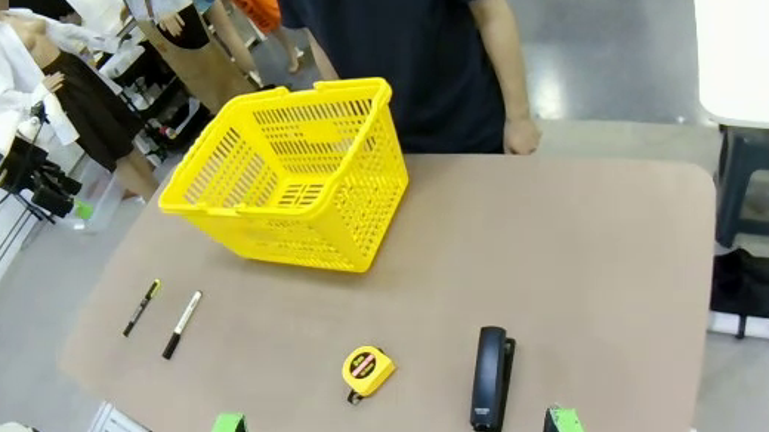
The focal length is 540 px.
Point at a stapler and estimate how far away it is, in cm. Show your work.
Pixel: (491, 378)
Edge pixels: (474, 377), (510, 382)
Apparent size = √((510 - 474)² + (382 - 377)²) = 36 px
Physical size ≈ 4.2 cm
Depth = focal length · physical size / apparent size = 540 · 4.2 / 36 = 63.0 cm
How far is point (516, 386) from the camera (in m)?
0.605
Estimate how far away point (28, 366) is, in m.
2.632
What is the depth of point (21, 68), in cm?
181.7
